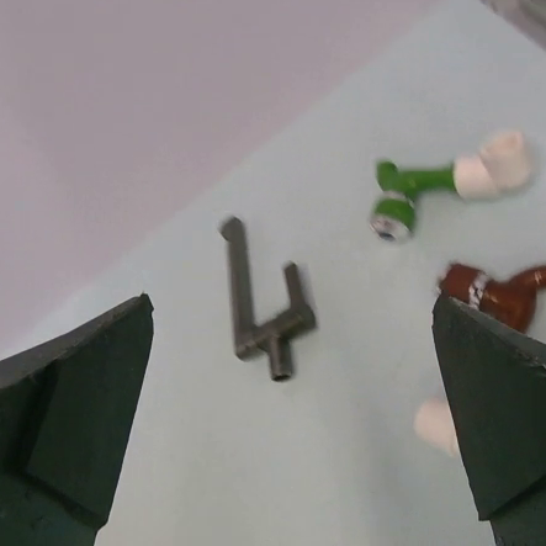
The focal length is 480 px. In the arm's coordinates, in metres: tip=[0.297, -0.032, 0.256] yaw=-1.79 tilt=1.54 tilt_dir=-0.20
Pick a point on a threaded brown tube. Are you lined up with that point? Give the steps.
Threaded brown tube: pixel (508, 300)
Going straight down, the gripper lands at: (527, 463)
Offset right in the picture ≈ 0.024 m, after correcting for the viewing angle (in raw pixels, the point is left of the landing spot)
Offset up in the picture ≈ 0.096 m
Picture right, in the arm's axes = (cos(yaw), sin(yaw)) = (cos(-1.79), sin(-1.79)) = (-0.217, -0.976)
Picture up, in the arm's axes = (-sin(yaw), cos(yaw)) = (0.976, -0.217)
Move = offset right × picture right + offset up × picture up = 0.024 × (-0.217, -0.976) + 0.096 × (0.976, -0.217) = (0.088, -0.044) m
Target = tip + move = (0.297, -0.032) + (0.088, -0.044) = (0.385, -0.076) m
Distance to move = √(0.088² + (-0.044)²) = 0.098 m
Lined up (within 0.02 m)? 0.098 ≥ 0.02, so no
